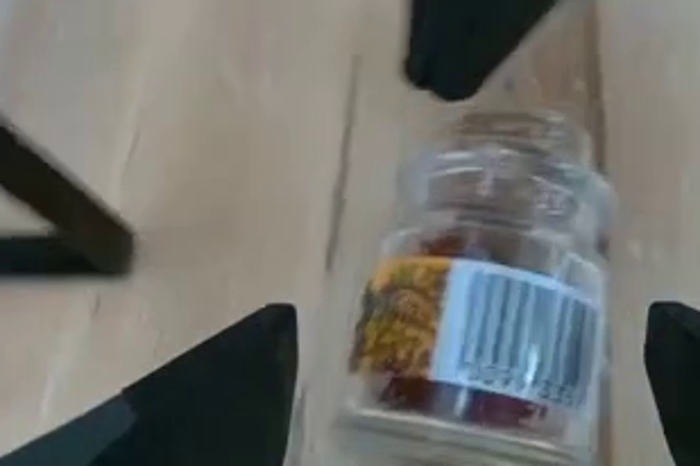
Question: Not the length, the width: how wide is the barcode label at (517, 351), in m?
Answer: Maybe 0.018m.

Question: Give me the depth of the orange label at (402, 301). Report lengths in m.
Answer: It's roughly 0.109m from the lens.

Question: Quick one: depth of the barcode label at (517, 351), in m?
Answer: Close to 0.104m.

